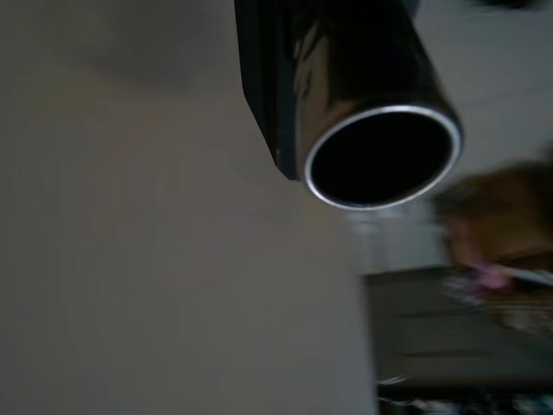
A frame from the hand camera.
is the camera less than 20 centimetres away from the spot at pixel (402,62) yes
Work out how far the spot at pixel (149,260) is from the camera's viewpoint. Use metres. 0.29 metres
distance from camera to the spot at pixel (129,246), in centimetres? 27 centimetres
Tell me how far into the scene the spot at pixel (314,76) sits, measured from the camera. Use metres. 0.08 metres
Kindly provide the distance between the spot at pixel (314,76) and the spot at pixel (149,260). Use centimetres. 25 centimetres
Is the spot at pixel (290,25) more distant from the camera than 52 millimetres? yes
